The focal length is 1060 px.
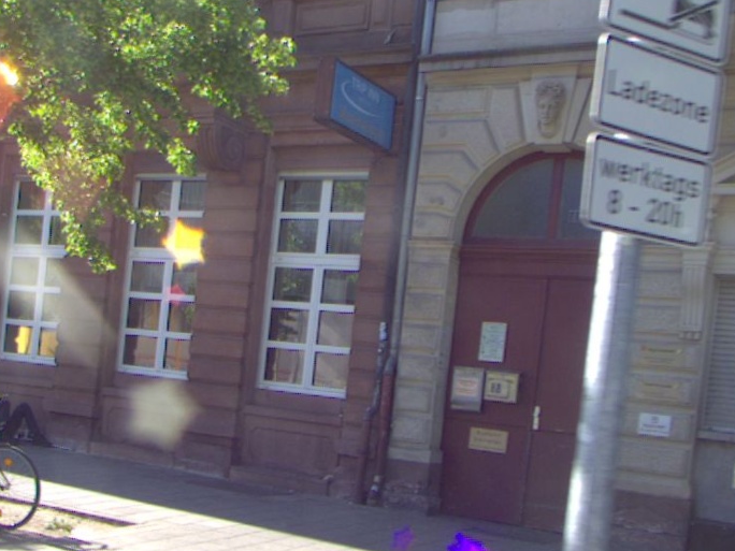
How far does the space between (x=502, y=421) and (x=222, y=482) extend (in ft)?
11.4

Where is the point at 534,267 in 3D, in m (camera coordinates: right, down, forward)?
(1.79, -0.06, 11.77)

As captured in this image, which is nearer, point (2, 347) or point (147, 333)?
point (147, 333)

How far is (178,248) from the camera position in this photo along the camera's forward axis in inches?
577

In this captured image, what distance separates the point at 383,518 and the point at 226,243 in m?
4.13

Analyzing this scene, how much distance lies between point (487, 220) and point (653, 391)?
3.39m

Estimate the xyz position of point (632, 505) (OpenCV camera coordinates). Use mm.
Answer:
(2623, 2203, 10586)

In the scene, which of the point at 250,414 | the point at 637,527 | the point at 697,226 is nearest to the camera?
the point at 697,226

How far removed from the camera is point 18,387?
48.6 feet

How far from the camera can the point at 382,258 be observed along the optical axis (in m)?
12.3

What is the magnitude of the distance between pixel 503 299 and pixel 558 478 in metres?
1.97

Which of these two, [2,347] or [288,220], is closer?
[288,220]

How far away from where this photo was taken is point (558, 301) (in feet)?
38.1

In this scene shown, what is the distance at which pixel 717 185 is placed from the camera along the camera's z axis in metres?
4.09

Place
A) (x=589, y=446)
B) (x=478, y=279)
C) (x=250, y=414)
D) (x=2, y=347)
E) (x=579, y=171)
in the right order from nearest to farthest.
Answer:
(x=579, y=171) < (x=589, y=446) < (x=478, y=279) < (x=250, y=414) < (x=2, y=347)

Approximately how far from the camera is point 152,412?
44.9 feet

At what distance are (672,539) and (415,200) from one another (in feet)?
14.8

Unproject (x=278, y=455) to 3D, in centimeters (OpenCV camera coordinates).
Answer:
(-108, 210, 1271)

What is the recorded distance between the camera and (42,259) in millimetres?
15241

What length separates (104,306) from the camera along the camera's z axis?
1418 centimetres

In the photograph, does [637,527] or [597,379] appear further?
[597,379]

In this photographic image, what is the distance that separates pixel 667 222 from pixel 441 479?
8.16m

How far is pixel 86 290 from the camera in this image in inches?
563
